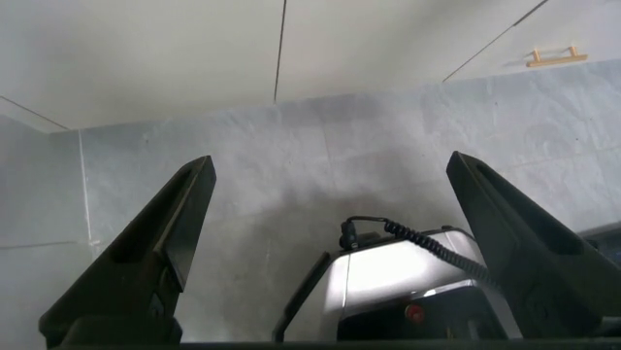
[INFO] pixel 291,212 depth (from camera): 67.8 centimetres
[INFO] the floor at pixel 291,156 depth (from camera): 68.6 centimetres
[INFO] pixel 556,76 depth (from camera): 85.7 centimetres
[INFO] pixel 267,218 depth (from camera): 66.7 centimetres
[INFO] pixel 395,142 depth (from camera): 74.0 centimetres
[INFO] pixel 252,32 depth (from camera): 32.6 centimetres
